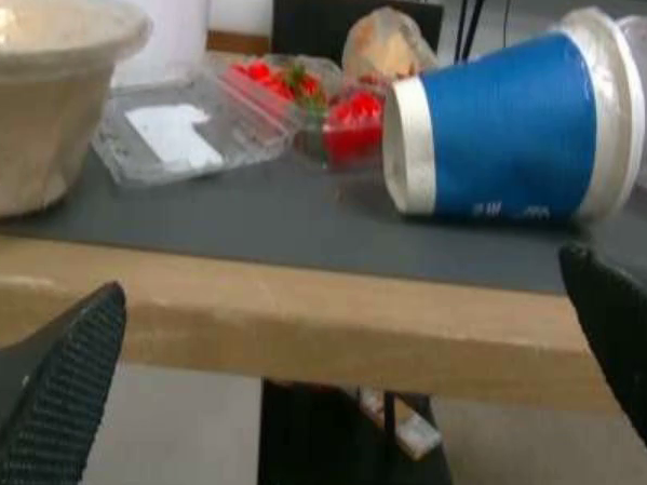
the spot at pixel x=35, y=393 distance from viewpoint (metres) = 0.079
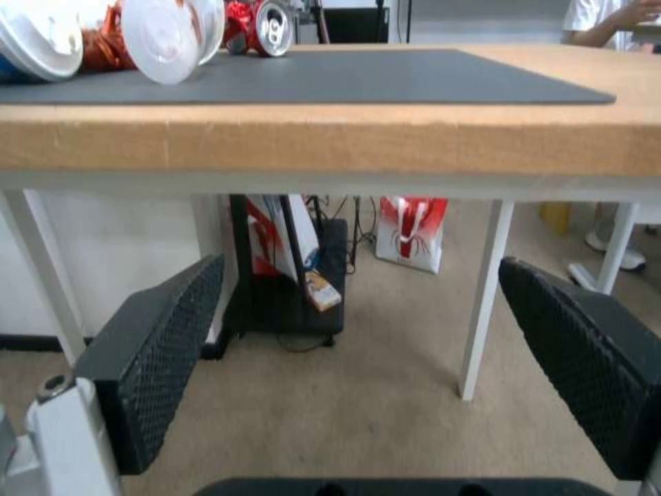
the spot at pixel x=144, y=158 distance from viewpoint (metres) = 0.183
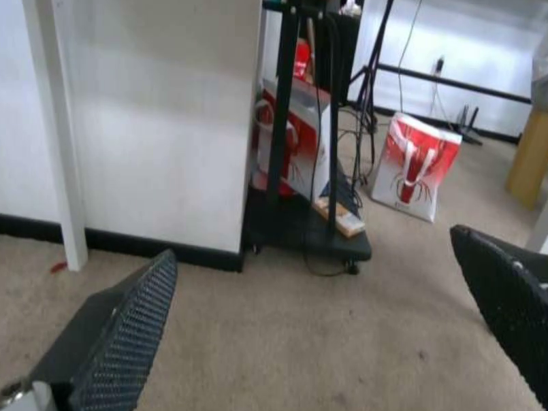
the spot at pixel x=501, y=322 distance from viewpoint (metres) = 0.088
